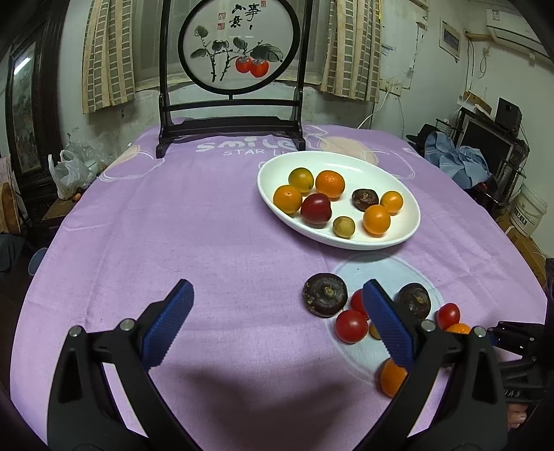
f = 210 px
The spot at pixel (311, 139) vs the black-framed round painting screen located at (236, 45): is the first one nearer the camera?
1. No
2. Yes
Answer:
1
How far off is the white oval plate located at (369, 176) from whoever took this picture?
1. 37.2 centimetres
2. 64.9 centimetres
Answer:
1
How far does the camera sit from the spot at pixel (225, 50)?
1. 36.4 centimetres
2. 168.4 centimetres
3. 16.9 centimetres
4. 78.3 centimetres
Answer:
1
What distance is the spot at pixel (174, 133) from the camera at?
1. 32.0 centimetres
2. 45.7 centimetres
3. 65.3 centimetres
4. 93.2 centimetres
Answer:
2
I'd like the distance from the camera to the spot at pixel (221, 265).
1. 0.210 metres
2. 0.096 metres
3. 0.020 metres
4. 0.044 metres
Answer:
1
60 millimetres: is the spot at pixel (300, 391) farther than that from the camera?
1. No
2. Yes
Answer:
2
